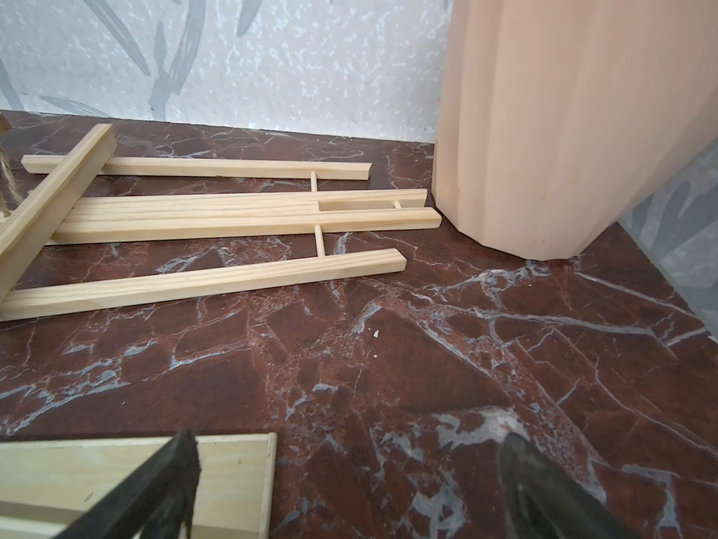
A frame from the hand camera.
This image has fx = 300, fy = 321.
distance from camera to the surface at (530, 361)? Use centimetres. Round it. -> 20
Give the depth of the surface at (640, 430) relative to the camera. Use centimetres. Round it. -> 18
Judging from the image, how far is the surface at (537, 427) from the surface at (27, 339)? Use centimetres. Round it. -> 31
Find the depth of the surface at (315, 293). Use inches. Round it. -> 9
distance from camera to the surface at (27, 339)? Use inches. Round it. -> 7
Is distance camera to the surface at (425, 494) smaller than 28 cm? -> Yes
